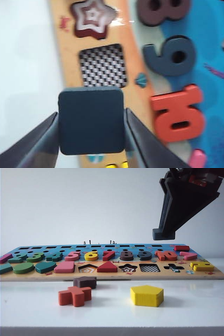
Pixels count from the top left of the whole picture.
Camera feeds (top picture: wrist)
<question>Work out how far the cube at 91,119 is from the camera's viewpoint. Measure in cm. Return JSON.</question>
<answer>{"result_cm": 11.4}</answer>
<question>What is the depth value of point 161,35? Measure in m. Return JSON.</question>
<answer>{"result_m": 0.205}</answer>
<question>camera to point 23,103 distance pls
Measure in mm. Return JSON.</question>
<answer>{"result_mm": 208}</answer>
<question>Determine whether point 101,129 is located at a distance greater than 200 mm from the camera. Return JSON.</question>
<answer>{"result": false}</answer>
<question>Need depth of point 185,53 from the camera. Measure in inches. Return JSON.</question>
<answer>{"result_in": 7.9}</answer>
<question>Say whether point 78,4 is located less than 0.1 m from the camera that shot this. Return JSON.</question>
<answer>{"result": false}</answer>
